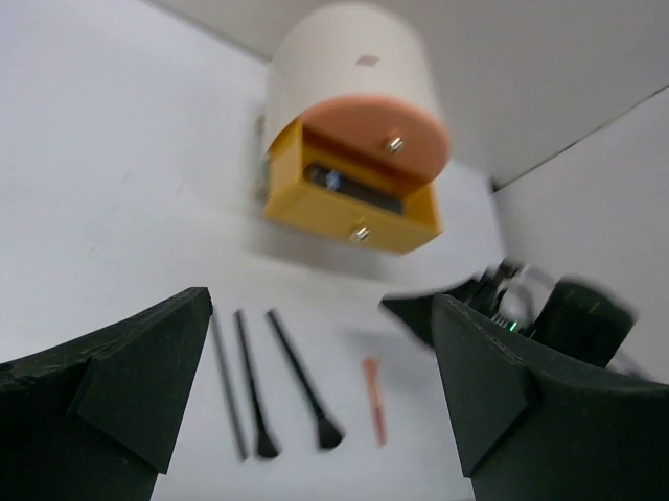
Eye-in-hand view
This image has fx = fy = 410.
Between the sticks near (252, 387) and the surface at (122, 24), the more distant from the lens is the surface at (122, 24).
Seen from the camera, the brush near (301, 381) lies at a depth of 20.5 inches.
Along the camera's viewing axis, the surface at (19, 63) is 18.6 inches out.
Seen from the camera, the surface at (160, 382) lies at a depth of 4.3 inches.
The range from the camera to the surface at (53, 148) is 18.0 inches.
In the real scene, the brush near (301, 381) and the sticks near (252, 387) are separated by 2.6 inches, point to point.
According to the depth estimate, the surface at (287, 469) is 18.6 inches from the camera.
